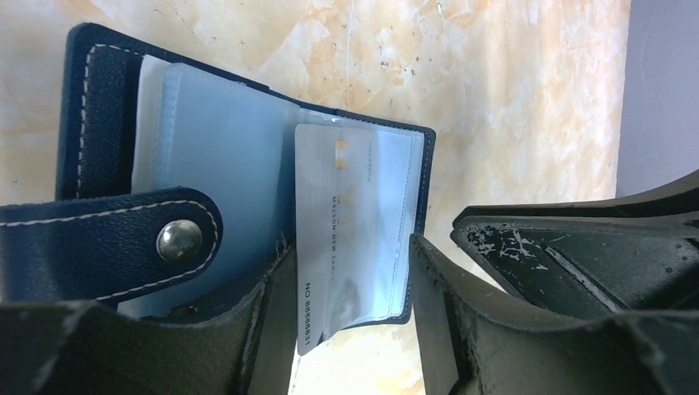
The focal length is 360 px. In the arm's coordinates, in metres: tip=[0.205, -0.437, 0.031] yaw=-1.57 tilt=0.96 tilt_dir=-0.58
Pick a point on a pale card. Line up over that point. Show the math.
Pale card: pixel (346, 189)
Where the gripper would land: (349, 242)
Offset right in the picture ≈ -0.003 m
Offset up in the picture ≈ 0.022 m
Picture right, in the arm's axes = (cos(yaw), sin(yaw)) = (cos(-1.57), sin(-1.57)) = (0.001, -1.000)
Picture up, in the arm's axes = (-sin(yaw), cos(yaw)) = (1.000, 0.001)
Move = offset right × picture right + offset up × picture up = -0.003 × (0.001, -1.000) + 0.022 × (1.000, 0.001) = (0.022, 0.003) m
New position = tip + move = (0.205, -0.437) + (0.022, 0.003) = (0.227, -0.434) m
Distance to move = √(0.022² + 0.003²) = 0.022 m
Already lined up (within 0.02 m)? 0.022 ≥ 0.02, so no
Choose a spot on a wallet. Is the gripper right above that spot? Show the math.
Wallet: pixel (91, 108)
Where the gripper would land: (349, 242)
Offset right in the picture ≈ -0.087 m
Offset up in the picture ≈ 0.047 m
Picture right, in the arm's axes = (cos(yaw), sin(yaw)) = (cos(-1.57), sin(-1.57)) = (0.001, -1.000)
Picture up, in the arm's axes = (-sin(yaw), cos(yaw)) = (1.000, 0.001)
Move = offset right × picture right + offset up × picture up = -0.087 × (0.001, -1.000) + 0.047 × (1.000, 0.001) = (0.047, 0.087) m
New position = tip + move = (0.205, -0.437) + (0.047, 0.087) = (0.252, -0.350) m
Distance to move = √(0.047² + 0.087²) = 0.099 m
Lined up (within 0.02 m)? 0.099 ≥ 0.02, so no
